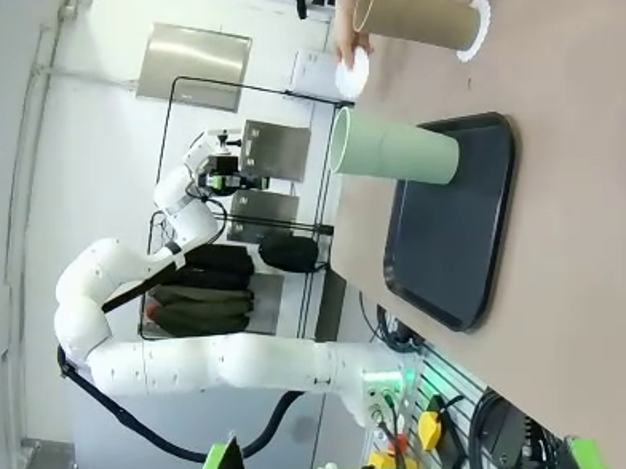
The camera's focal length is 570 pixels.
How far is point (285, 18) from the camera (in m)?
4.283
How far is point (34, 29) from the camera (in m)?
3.473
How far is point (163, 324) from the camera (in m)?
4.141
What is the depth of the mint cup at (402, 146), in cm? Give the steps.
Actual size ≈ 16.8 cm
Opposite edges: (331, 140), (457, 152)
Apparent size = √((457 - 331)² + (152 - 140)²) = 127 px
Distance from the camera = focal length · actual size / apparent size = 570 · 16.8 / 127 = 75.4 cm
